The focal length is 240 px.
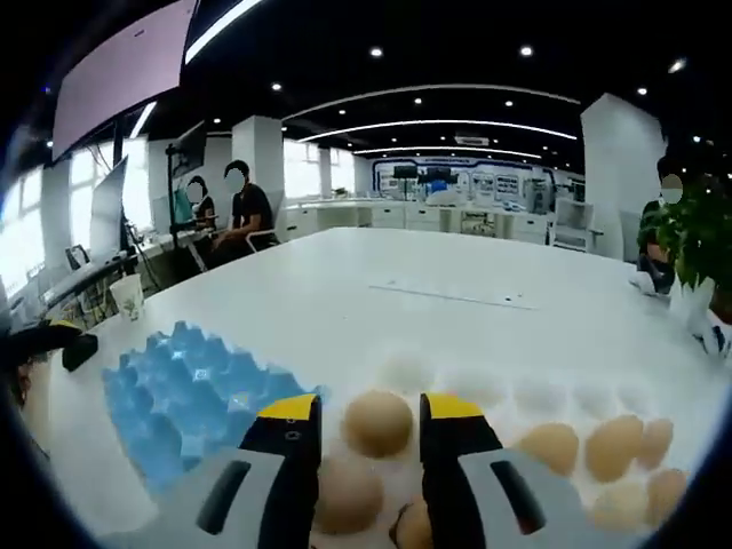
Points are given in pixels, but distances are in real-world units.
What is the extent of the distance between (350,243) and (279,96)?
398.8 cm

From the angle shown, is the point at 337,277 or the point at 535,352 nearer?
the point at 535,352

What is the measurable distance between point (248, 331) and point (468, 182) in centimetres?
688.4

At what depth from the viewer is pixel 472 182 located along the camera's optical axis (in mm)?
5820

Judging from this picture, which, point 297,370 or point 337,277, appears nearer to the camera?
point 297,370

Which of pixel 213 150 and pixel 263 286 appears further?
pixel 213 150

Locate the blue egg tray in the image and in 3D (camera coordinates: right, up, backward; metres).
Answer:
(183, 395), at (-0.150, -0.090, -0.136)

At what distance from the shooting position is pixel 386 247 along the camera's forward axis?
2.257ft

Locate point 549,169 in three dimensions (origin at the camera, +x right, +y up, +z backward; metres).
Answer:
(4.998, 3.179, -4.786)

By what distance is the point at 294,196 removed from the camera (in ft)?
17.89

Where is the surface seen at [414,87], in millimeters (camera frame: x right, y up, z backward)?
(719, 3162, -2890)

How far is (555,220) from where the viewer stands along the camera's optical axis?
202.2 cm

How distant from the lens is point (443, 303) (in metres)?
0.35

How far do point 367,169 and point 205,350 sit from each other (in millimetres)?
6433

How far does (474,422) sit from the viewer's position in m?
0.08

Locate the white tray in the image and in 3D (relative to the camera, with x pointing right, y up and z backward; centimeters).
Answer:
(539, 395), at (12.8, -8.4, -13.5)

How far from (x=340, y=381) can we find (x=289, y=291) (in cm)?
24.5

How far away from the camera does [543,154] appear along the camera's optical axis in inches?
179.28

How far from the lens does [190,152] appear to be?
1.13 metres
